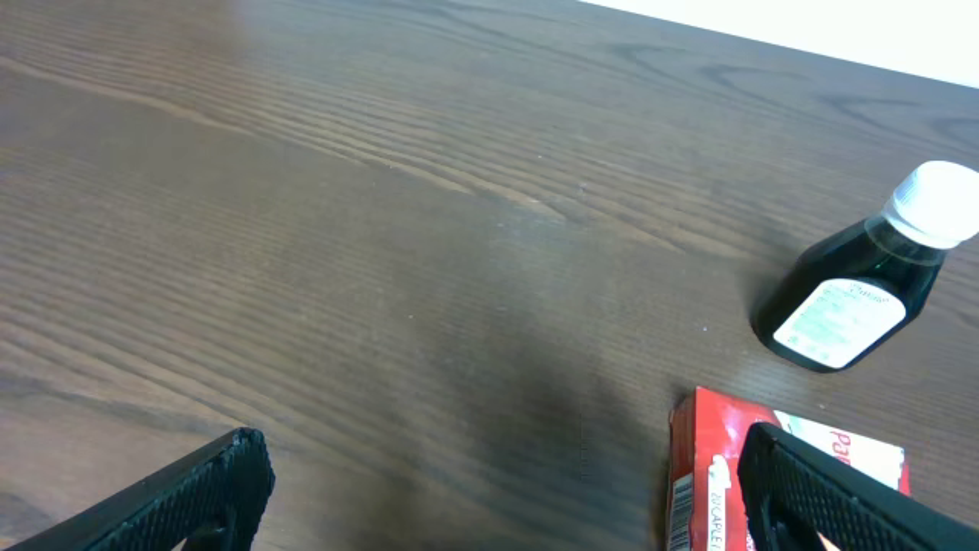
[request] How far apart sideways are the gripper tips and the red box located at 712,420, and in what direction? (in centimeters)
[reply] right by 9.2 centimeters
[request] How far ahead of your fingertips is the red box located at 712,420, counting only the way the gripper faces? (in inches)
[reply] 3.4 inches
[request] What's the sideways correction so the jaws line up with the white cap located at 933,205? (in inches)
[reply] right by 6.7 inches
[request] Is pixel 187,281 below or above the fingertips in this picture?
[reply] above
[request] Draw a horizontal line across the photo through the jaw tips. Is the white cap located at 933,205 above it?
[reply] yes
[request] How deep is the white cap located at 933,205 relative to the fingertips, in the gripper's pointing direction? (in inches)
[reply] 4.3 inches
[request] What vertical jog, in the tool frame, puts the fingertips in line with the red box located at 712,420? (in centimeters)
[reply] down by 7.2 centimeters
